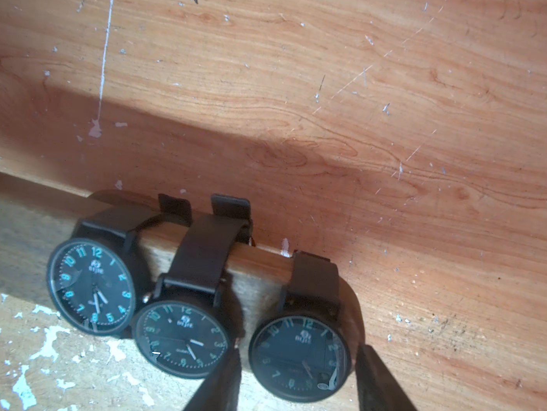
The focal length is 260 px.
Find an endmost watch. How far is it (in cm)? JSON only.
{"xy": [298, 356], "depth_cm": 10.0}
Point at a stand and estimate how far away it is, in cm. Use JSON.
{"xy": [261, 275], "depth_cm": 10.6}
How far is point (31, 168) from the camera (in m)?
0.202
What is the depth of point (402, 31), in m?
0.190
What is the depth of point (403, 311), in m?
0.189
